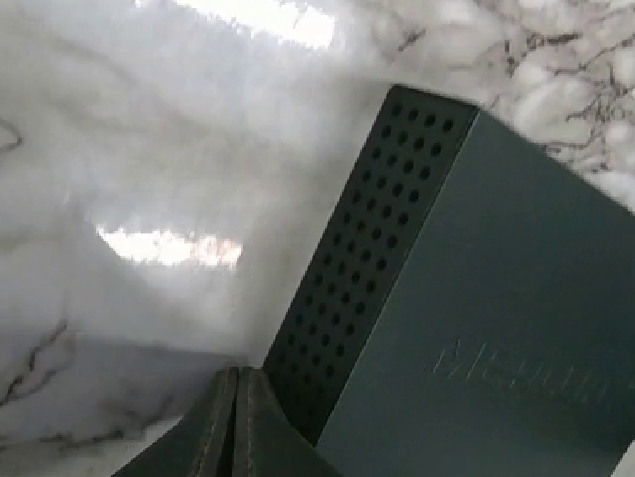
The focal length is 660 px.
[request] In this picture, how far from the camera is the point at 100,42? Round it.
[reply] around 11 cm
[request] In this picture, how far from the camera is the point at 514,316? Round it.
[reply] around 16 cm
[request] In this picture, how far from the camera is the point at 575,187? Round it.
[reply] around 16 cm
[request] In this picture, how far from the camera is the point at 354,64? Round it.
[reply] around 14 cm
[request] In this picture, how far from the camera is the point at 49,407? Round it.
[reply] around 12 cm
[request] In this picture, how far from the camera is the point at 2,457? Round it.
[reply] around 12 cm
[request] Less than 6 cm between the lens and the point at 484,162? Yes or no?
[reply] no
